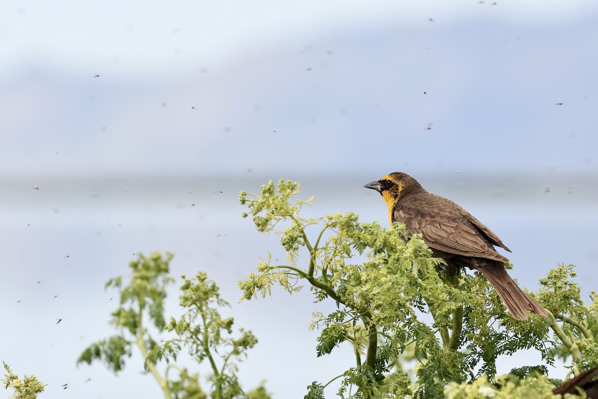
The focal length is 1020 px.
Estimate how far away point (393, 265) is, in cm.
76.6
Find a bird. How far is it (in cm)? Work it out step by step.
Position in the image: (453, 238)
Opposite edges: (383, 177), (546, 315)
Apparent span = sqrt((546 - 383)^2 + (315 - 177)^2) = 214 px
True span: about 22.8 cm
Distance from the camera = focal length * true span / apparent span = 1020 * 22.8 / 214 = 108.7 cm
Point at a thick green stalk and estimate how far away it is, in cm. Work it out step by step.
Position in the image: (566, 342)
Opposite edges: (547, 310), (579, 374)
Apparent span = sqrt((579 - 547)^2 + (374 - 310)^2) = 72 px
True span: about 5.9 cm
Distance from the camera = focal length * true span / apparent span = 1020 * 5.9 / 72 = 83.6 cm
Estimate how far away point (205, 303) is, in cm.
67.6
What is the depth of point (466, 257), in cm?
105.1
